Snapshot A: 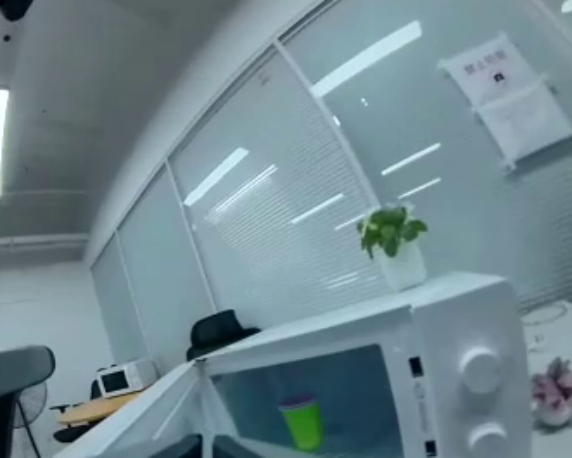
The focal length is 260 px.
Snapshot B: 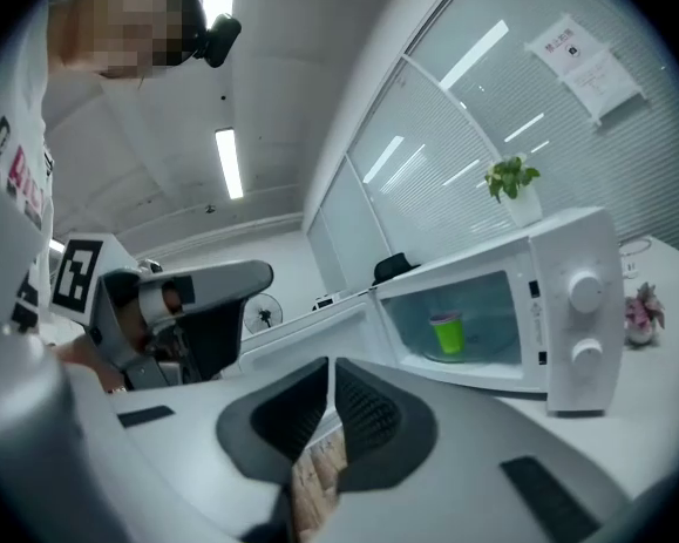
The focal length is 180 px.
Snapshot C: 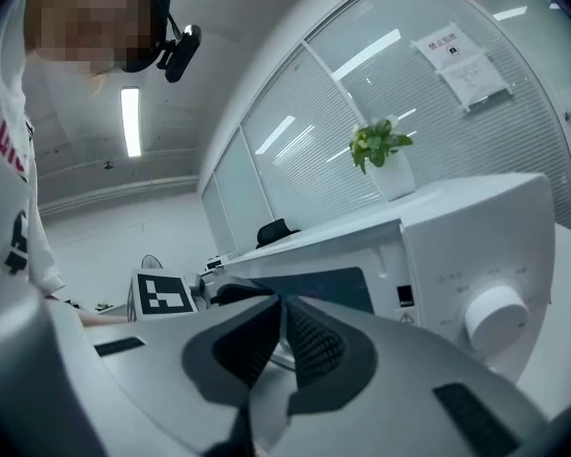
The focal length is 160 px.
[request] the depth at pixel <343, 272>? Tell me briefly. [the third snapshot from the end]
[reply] From the lens, pixel <343, 272> is about 1.17 m away.
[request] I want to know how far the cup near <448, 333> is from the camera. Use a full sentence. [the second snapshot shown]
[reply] The distance from the camera to the cup near <448, 333> comes out to 0.33 m.
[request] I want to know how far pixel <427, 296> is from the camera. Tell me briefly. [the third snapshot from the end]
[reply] Pixel <427, 296> lies at roughly 0.28 m from the camera.
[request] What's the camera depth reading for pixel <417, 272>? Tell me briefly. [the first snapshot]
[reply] The picture puts pixel <417, 272> at a depth of 0.40 m.
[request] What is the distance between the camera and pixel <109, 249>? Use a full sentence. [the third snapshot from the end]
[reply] The estimated depth of pixel <109, 249> from the camera is 2.45 m.
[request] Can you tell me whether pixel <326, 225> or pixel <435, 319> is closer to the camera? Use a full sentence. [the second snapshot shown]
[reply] Between pixel <435, 319> and pixel <326, 225>, the nearer to the camera turns out to be pixel <435, 319>.
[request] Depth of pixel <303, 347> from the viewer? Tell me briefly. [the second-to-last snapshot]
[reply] Pixel <303, 347> appears at a camera distance of 0.32 m.
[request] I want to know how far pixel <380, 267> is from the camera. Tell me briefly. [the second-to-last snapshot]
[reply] The picture puts pixel <380, 267> at a depth of 1.53 m.
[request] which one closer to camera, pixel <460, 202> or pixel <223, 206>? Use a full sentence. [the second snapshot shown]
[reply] Comparing pixel <460, 202> with pixel <223, 206>, the nearer to the camera is pixel <460, 202>.
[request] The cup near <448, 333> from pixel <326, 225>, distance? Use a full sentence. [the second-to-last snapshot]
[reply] Going straight from the cup near <448, 333> to pixel <326, 225> covers 2.53 m.
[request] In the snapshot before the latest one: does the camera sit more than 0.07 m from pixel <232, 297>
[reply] yes
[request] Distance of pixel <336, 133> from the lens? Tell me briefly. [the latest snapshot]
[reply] The camera sees pixel <336, 133> at a depth of 0.88 m.
